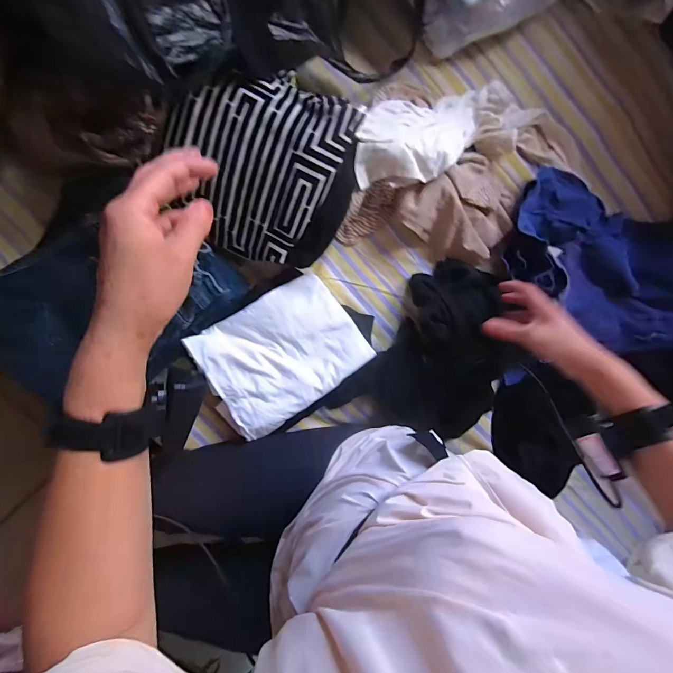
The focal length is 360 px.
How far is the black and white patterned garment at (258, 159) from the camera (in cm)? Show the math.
Endpoints: (162, 148), (356, 148)
Actual size ≈ 27.1 cm
Apparent size = 356 − 162 = 194 px
Distance from the camera = focal length × actual size ÷ apparent size = 360 × 27.1 ÷ 194 = 50.3 cm
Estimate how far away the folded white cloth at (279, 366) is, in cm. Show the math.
Endpoints: (218, 411), (361, 332)
Actual size ≈ 25.7 cm
Apparent size = √((361 − 218)² + (411 − 332)²) = 163 px
Distance from the camera = focal length × actual size ÷ apparent size = 360 × 25.7 ÷ 163 = 56.8 cm
